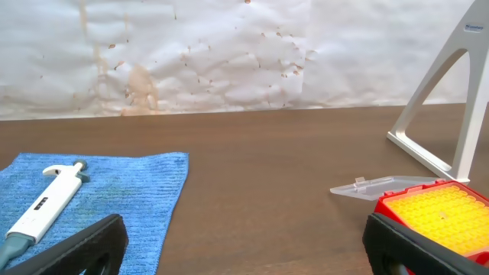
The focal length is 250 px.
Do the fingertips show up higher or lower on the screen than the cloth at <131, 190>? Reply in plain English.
In the frame, the fingertips appear lower than the cloth at <131, 190>.
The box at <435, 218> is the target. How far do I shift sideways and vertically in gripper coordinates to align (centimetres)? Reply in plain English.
To line the gripper up with the box at <435, 218> in its own frame, it should move 19.5 cm right and 11.2 cm down.
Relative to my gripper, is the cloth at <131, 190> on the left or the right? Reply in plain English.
The lateral correction needed for the cloth at <131, 190> is to the left.
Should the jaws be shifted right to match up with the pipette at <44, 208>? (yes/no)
No
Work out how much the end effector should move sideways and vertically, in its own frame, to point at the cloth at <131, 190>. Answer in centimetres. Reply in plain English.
Aligning the claw with the cloth at <131, 190> in gripper coordinates takes 16.7 cm left and 14.9 cm down.
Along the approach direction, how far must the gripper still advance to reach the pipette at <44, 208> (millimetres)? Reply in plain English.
The approach-axis offset between the TCP and the pipette at <44, 208> is 136 mm.
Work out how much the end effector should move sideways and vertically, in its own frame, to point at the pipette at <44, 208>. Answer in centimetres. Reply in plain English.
The in-plane displacement from the gripper axis to the pipette at <44, 208> amounts to 23.8 cm left and 12.8 cm down.
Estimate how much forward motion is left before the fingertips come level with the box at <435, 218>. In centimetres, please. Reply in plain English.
In the gripper's forward direction, the gap from the tips to the box at <435, 218> measures 13.2 cm.
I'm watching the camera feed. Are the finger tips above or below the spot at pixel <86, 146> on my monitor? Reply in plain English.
The finger tips appear below the spot at pixel <86, 146> in the picture.
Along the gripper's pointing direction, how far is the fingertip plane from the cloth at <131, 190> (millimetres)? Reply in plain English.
In the pointing direction, the distance still to close between the jaws and the cloth at <131, 190> is 200 mm.
